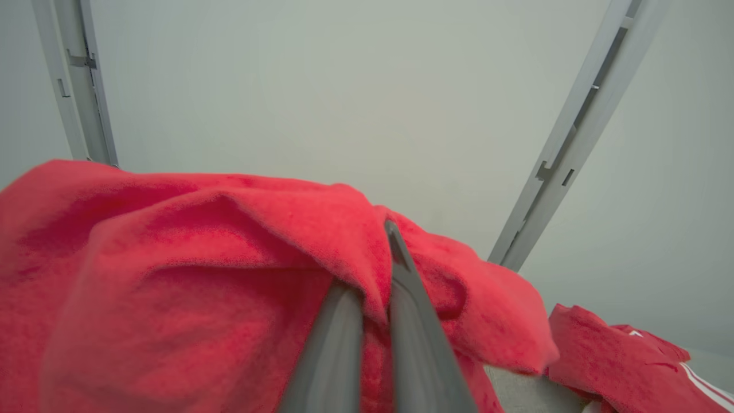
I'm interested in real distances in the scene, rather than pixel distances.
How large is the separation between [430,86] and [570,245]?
0.459 m

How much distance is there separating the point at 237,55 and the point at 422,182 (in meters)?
0.455

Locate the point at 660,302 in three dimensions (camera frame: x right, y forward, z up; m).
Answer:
(0.698, 0.620, -0.176)

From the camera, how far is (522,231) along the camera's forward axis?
61.6 centimetres

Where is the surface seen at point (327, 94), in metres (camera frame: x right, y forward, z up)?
(-0.076, 0.557, 0.268)

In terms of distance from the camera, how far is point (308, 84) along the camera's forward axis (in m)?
0.554

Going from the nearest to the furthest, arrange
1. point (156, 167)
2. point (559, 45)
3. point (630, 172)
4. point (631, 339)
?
point (631, 339)
point (559, 45)
point (630, 172)
point (156, 167)

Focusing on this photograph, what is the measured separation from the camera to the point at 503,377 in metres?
0.310

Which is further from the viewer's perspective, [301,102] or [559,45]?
[301,102]

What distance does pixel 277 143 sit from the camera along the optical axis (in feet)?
2.060

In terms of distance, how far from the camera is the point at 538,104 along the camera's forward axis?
1.620 ft

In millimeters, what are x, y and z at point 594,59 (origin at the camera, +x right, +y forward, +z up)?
(379, 440, 278)

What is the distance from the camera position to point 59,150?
0.567m

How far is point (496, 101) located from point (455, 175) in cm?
15.5

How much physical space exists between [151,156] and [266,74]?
0.408 metres

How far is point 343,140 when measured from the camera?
0.596 metres

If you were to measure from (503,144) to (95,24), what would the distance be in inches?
35.77

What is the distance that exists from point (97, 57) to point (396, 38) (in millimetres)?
685

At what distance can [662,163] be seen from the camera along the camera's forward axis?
1.590 ft

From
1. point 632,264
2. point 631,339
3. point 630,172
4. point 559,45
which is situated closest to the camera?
point 631,339

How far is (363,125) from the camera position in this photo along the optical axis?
573 millimetres

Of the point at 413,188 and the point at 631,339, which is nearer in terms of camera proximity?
the point at 631,339

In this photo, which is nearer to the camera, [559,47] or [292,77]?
[559,47]
